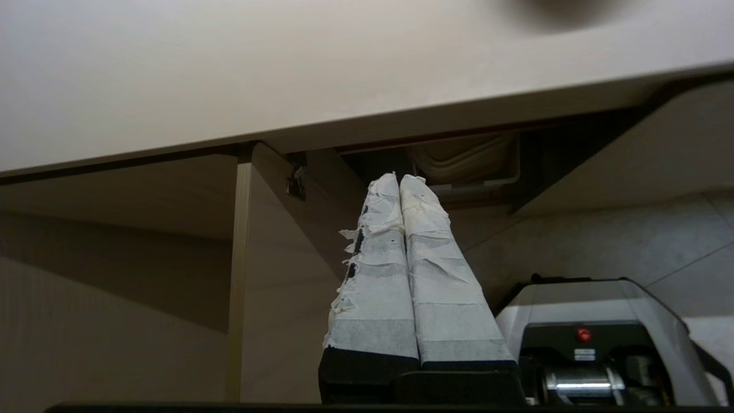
distance from camera to pixel column 157, row 289?
Answer:
Roughly 89.3cm
Estimate the true distance between the cabinet @ column 382, row 126 and pixel column 663, row 298.
Answer:
Roughly 113.0cm
Depth of the cabinet @ column 382, row 126 from the viewer?
Answer:
Roughly 34.9cm
Is pixel column 34, row 234 nearer the camera than pixel column 663, row 298 is?
Answer:
Yes
Tell me the distance from the viewpoint to pixel column 203, row 362.
Answer:
Roughly 103.6cm
Please identify which of pixel column 338, row 157 and pixel column 658, row 265 is nearest the camera.
Answer:
Pixel column 338, row 157
Camera-to-pixel column 282, row 280 range?
Answer:
Roughly 43.5cm
